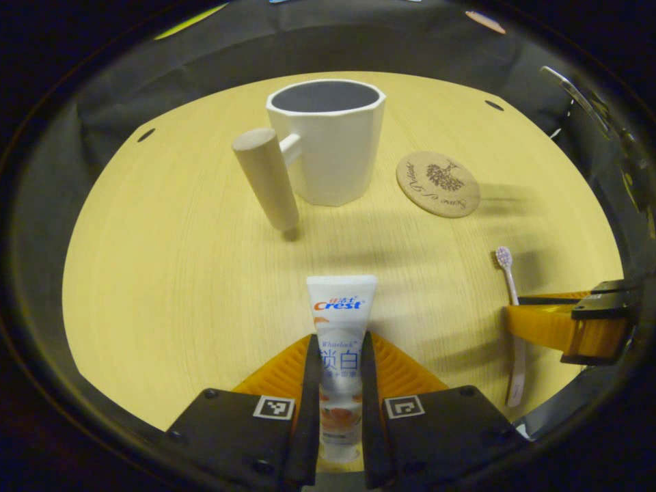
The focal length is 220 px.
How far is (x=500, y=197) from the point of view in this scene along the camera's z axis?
7.57 inches

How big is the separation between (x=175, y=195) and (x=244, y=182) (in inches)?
4.23

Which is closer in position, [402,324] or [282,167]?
[282,167]

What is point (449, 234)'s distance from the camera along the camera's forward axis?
0.586 ft

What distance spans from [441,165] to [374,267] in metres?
0.164

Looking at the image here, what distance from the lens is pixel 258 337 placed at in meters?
0.153

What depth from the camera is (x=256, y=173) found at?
0.350ft

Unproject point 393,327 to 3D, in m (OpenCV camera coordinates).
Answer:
(0.050, 0.072, 0.151)

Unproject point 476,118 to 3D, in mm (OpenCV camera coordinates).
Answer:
(281, -284, 272)

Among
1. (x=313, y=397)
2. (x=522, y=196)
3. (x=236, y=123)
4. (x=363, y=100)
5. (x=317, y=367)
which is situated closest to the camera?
(x=313, y=397)

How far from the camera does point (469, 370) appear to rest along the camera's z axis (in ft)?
0.413

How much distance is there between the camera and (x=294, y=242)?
0.186 meters

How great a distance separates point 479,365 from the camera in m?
0.126

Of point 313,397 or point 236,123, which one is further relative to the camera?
point 236,123

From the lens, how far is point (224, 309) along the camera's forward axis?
0.539 feet

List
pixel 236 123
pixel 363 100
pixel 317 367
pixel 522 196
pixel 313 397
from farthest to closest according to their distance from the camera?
pixel 236 123
pixel 522 196
pixel 363 100
pixel 317 367
pixel 313 397

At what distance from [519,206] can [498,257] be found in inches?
4.21

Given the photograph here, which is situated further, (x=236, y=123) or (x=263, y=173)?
(x=236, y=123)

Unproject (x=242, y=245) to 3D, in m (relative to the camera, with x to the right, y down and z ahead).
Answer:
(-0.078, 0.000, 0.188)

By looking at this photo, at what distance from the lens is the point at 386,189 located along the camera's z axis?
205mm

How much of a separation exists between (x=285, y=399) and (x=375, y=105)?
189 millimetres

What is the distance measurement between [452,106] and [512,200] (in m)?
0.270

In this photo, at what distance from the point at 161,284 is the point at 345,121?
0.238m
